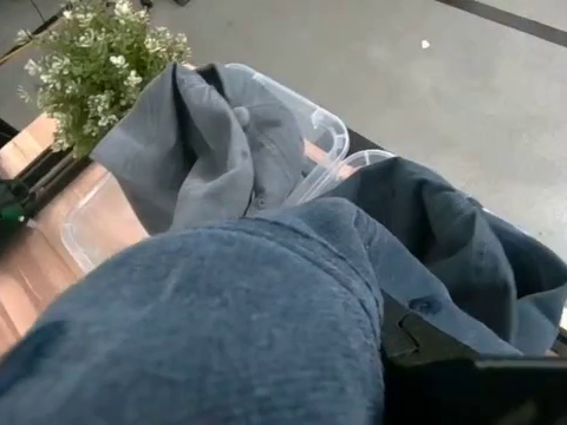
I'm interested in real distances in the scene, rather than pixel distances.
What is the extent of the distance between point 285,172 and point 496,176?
125.1 cm

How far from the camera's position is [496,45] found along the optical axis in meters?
1.542

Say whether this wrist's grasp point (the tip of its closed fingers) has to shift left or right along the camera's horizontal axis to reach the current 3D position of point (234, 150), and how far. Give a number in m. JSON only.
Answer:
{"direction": "left", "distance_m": 0.051}

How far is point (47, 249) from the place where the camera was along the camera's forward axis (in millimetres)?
575

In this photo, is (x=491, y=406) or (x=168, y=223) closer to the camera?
(x=491, y=406)

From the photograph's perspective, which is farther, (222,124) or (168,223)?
(168,223)

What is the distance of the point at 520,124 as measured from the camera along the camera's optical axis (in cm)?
136.8

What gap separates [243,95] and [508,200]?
124.0cm

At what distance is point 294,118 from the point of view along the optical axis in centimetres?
33.1

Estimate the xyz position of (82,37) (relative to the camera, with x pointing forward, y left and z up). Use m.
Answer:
(0.401, 0.208, 0.181)

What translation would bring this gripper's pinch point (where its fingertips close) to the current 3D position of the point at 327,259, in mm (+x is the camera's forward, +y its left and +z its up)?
(-32, 6, 9)

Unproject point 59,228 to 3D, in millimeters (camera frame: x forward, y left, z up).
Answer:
(586, 336, -24)

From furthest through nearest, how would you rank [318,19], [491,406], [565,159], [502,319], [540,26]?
[318,19] > [540,26] > [565,159] > [502,319] > [491,406]

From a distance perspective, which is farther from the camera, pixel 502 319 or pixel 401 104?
pixel 401 104

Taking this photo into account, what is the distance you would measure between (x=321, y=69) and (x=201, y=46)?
712 millimetres

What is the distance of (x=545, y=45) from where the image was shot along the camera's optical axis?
1.480 meters

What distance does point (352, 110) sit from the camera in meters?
1.602

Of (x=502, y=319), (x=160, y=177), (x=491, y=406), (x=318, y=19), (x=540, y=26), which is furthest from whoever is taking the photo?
(x=318, y=19)

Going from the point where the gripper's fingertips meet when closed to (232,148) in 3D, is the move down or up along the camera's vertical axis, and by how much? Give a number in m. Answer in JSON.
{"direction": "up", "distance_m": 0.067}

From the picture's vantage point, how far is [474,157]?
4.473 feet

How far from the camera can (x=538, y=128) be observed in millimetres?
1343

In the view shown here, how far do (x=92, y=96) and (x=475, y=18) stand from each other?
68.96 inches

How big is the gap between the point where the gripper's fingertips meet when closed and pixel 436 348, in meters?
0.050

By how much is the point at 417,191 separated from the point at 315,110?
15.3 centimetres

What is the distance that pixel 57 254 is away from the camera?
0.567m

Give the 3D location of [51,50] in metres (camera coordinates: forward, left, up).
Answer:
(0.416, 0.248, 0.174)

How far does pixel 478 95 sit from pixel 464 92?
53 millimetres
